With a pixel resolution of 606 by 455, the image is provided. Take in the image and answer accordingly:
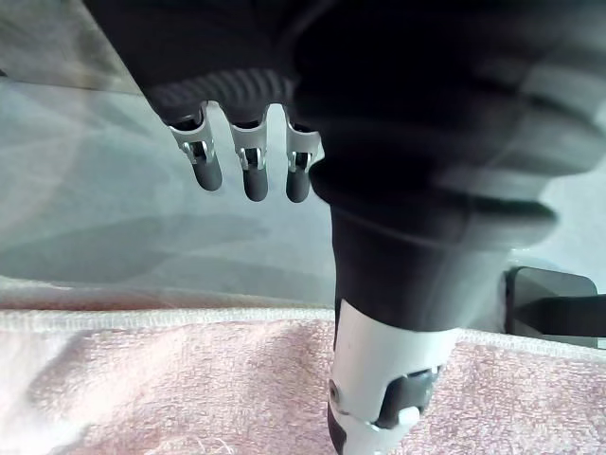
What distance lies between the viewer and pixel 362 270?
0.208 feet

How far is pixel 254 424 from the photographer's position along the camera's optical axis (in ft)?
0.46

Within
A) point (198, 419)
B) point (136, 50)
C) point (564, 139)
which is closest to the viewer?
point (564, 139)

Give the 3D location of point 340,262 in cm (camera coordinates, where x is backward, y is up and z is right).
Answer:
(-7.1, -0.7, 0.7)

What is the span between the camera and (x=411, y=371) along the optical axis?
0.223ft

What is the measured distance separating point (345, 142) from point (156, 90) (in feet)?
0.23

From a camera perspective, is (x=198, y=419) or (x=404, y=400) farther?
(x=198, y=419)

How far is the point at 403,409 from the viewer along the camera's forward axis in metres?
0.08

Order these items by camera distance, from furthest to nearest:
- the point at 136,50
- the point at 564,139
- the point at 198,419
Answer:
the point at 198,419, the point at 136,50, the point at 564,139

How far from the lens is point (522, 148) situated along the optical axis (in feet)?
0.16

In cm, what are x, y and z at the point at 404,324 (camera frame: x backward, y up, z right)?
(-6.4, -2.0, 2.1)

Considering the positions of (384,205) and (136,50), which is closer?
(384,205)

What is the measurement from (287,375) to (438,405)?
0.08 m

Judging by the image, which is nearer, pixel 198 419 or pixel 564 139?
pixel 564 139

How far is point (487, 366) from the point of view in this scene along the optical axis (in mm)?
143

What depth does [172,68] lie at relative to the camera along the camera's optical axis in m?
0.08

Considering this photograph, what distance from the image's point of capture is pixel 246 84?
0.08 m

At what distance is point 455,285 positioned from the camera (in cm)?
5.9

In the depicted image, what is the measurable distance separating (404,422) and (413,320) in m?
0.04

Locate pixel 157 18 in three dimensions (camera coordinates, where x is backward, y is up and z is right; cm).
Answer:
(-6.4, 4.8, -3.4)
